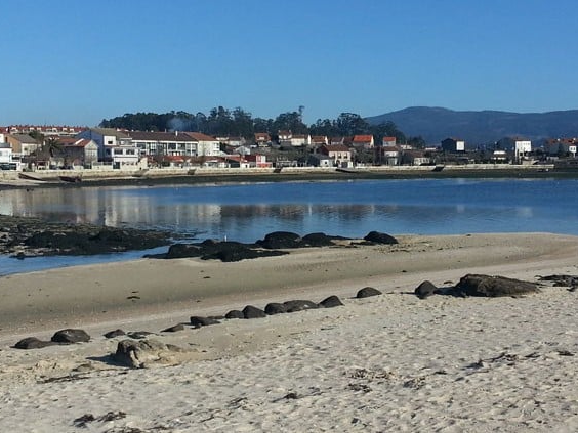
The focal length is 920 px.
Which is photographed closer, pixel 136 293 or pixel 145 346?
pixel 145 346

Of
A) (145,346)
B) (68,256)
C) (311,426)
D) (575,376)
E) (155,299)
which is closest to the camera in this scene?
(311,426)

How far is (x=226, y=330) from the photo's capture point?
12477 millimetres

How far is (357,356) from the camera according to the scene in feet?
32.6

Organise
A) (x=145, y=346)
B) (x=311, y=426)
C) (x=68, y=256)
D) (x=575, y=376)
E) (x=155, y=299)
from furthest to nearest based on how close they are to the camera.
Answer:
(x=68, y=256), (x=155, y=299), (x=145, y=346), (x=575, y=376), (x=311, y=426)

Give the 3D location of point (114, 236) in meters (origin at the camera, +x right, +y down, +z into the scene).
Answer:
(-5.31, 0.62, 28.03)

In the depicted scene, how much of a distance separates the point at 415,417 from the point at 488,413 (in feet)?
1.82

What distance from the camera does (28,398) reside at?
8.34 m

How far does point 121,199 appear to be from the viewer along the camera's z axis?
55.8 m

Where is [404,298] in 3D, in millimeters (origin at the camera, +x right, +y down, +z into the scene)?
(1886, 1341, 15129)

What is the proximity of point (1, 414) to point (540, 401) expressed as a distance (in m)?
4.46

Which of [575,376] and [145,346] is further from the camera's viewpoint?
[145,346]

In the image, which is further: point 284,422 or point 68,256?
point 68,256

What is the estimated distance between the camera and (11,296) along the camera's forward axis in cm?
1711

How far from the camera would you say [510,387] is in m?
7.95

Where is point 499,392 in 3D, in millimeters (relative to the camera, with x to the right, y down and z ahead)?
(1765, 1478, 7760)

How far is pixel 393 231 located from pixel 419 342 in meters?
22.3

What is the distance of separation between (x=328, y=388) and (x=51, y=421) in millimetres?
2451

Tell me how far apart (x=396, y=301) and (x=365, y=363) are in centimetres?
538

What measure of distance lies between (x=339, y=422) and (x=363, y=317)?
612cm

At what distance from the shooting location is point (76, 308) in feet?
52.0

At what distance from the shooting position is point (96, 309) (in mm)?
15734

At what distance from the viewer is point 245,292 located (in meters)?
17.9
